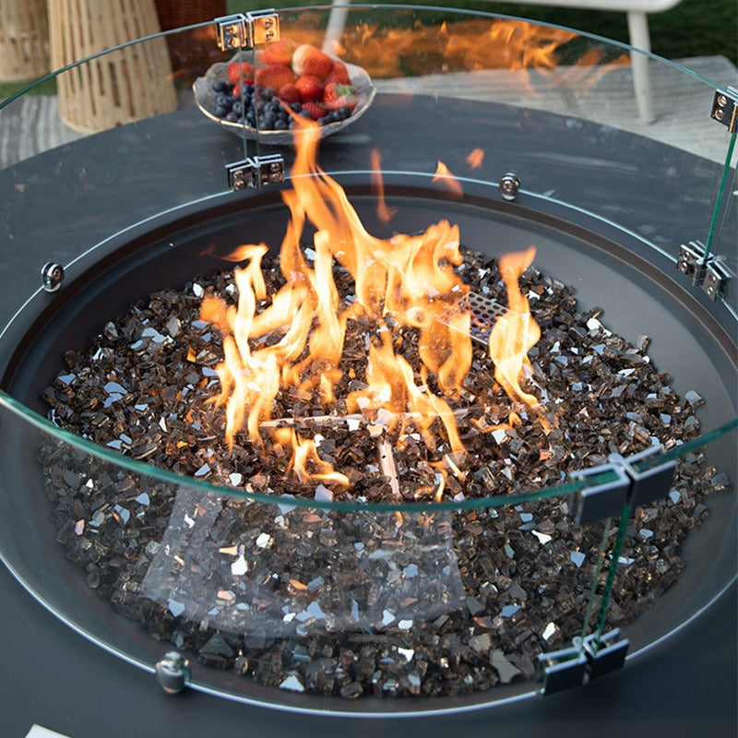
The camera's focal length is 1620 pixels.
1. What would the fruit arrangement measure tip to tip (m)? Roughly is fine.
0.2 meters
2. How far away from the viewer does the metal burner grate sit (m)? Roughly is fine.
1.7 meters
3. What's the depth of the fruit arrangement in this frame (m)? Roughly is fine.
1.7 meters
